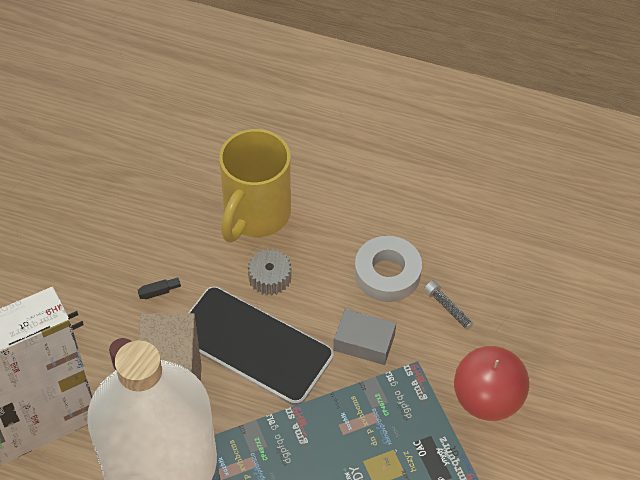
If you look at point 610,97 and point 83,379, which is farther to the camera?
point 610,97

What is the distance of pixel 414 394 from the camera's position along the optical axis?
3.849 ft

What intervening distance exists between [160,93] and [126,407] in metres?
0.590

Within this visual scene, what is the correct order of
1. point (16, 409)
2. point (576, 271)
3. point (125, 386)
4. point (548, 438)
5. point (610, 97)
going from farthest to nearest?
1. point (610, 97)
2. point (576, 271)
3. point (548, 438)
4. point (16, 409)
5. point (125, 386)

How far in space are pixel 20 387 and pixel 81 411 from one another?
0.093m

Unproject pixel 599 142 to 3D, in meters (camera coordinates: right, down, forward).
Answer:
(0.296, -0.103, 1.361)

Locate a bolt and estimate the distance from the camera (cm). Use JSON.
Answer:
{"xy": [447, 303], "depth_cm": 123.2}

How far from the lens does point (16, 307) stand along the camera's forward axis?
1030 millimetres

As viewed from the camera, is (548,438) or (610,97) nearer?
(548,438)

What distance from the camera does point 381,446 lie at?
114.3 centimetres

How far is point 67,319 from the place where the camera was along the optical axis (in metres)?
1.024

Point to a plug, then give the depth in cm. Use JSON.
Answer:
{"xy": [158, 288], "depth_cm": 123.8}

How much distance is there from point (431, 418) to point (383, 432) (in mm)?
46

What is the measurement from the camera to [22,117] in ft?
4.500

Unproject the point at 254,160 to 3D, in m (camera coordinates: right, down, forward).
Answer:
(-0.066, -0.080, 1.290)

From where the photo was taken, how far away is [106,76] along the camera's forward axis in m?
1.406

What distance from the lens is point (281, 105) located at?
4.544ft

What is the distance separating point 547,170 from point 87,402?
533 mm

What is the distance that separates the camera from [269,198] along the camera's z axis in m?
1.238
